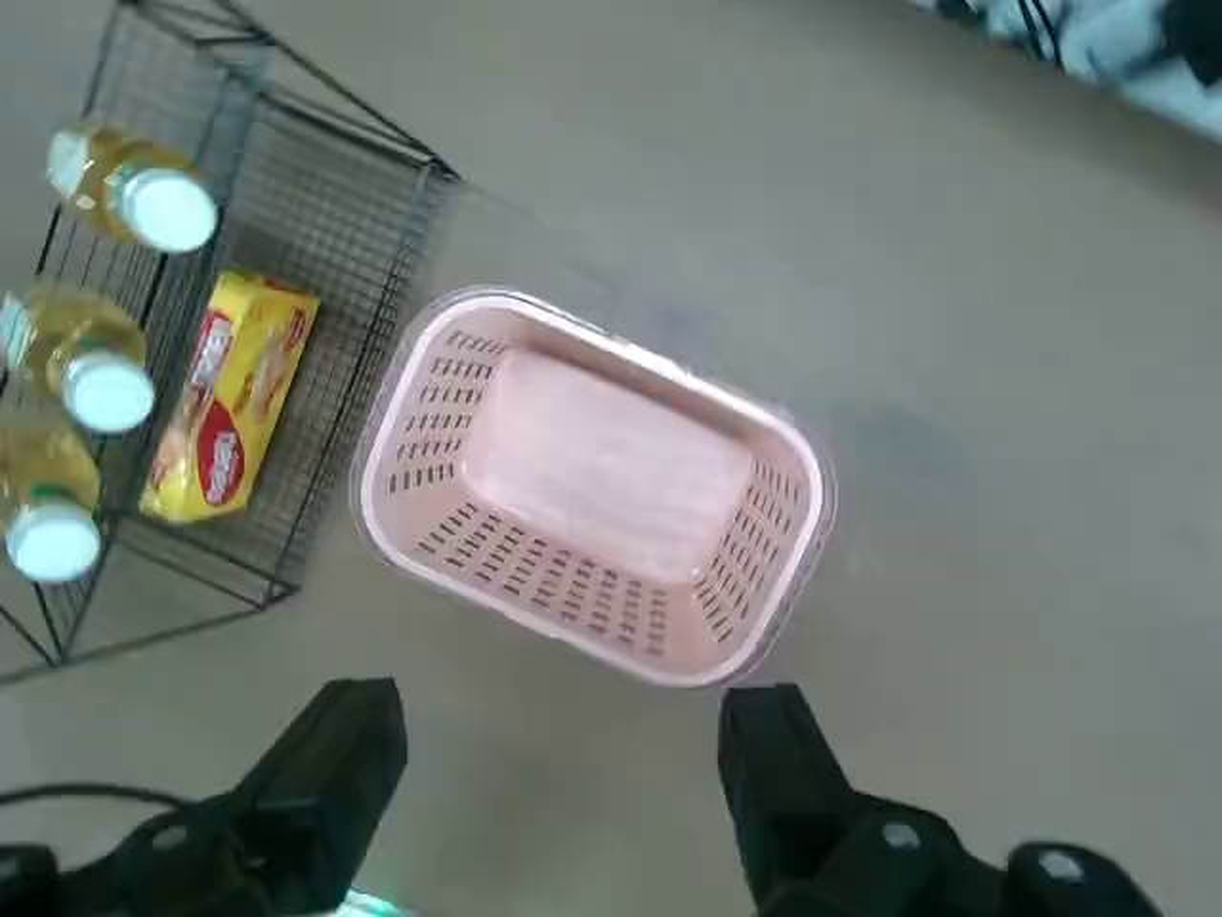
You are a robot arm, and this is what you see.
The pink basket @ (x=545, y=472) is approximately 19.7 centimetres in width.
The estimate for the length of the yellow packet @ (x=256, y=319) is 20.0 centimetres.
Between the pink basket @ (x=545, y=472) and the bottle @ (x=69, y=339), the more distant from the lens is the pink basket.
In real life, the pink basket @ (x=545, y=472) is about 29.8 centimetres long.
